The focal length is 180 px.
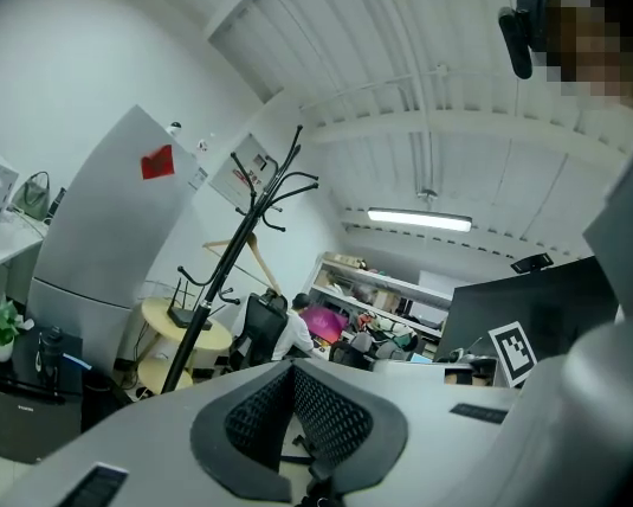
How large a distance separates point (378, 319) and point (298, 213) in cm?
169.7

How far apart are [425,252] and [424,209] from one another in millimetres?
831

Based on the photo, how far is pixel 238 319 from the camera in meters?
1.580

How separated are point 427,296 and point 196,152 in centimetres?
274.3

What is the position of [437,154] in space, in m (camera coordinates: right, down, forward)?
(1.253, -1.023, 1.584)

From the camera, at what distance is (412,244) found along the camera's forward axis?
3.006m

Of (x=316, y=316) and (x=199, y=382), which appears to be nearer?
(x=199, y=382)

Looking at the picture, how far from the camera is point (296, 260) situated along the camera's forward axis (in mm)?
2369

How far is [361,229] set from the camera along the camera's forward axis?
3571mm

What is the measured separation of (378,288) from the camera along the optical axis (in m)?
2.727

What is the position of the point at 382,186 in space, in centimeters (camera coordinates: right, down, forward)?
(92.8, -93.2, 239.9)

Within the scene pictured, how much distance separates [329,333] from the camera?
6.604 ft

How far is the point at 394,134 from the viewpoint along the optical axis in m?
1.628

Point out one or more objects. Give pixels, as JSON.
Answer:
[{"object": "wooden hanger", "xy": [262, 263]}]

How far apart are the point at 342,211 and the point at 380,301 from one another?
1723mm

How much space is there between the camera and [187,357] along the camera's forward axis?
48.7 cm

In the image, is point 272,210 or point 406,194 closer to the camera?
point 272,210
